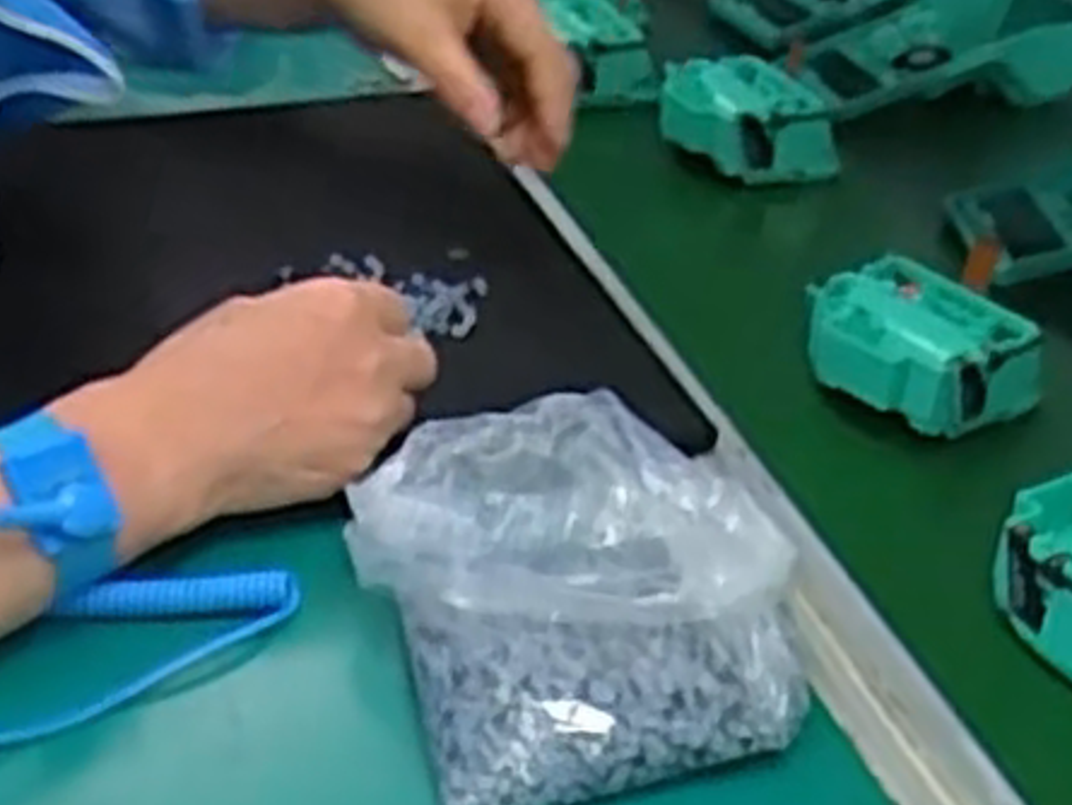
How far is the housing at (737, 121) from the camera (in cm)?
82.7
